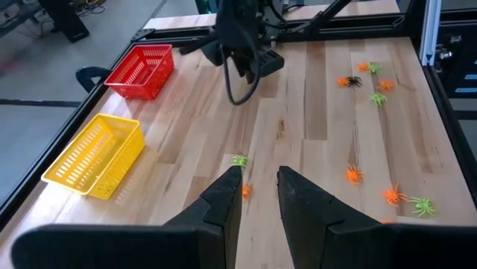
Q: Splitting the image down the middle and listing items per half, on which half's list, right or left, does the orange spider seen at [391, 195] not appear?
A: left
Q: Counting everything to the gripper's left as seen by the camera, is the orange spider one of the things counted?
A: no
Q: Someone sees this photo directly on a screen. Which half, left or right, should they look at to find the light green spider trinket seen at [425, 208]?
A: right
